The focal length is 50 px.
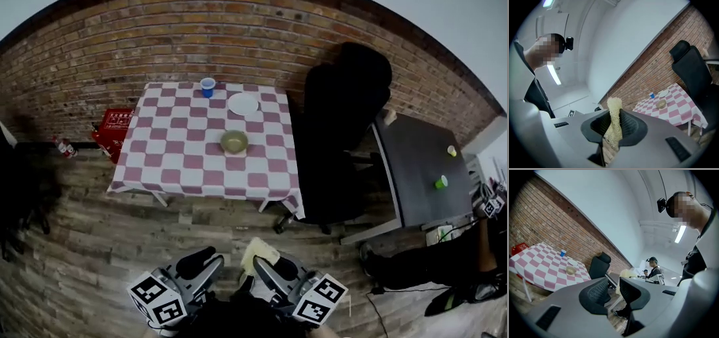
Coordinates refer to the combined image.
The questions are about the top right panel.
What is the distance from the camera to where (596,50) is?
138.3 cm

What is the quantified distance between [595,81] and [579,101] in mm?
1643

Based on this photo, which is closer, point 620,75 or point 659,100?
point 659,100

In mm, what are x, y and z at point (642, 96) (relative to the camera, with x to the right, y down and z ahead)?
(587, 245, 953)

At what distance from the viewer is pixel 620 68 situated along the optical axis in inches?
38.42

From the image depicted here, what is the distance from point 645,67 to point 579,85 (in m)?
3.669

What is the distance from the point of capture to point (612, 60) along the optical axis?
3.470ft

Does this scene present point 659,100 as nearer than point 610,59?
Yes

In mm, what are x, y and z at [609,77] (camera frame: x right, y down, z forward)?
(-142, -216, 1305)

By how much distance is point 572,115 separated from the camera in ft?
0.480

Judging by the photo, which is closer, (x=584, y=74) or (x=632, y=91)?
(x=632, y=91)

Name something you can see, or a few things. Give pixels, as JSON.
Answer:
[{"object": "pale loofah scrubber", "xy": [614, 108]}]

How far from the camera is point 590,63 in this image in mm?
1969

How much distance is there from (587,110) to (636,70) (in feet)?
9.630

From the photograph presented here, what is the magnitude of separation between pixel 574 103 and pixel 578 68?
186.0cm

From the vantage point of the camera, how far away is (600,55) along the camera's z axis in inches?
51.29

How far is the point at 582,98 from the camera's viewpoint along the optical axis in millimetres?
2594

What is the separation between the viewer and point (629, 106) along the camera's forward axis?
127.2 centimetres
